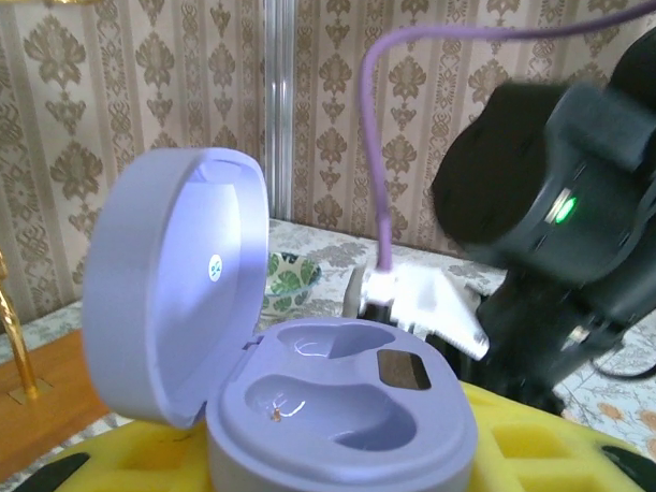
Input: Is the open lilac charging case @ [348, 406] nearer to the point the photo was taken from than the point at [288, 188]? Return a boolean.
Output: True
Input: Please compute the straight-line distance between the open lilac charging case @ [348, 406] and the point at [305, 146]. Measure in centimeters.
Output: 83.9 cm.
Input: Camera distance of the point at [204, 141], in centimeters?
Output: 71.4 cm.
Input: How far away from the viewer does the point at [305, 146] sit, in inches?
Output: 34.2 in.
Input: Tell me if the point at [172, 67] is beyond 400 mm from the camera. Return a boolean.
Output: True
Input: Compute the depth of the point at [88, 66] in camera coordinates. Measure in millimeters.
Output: 511 mm.
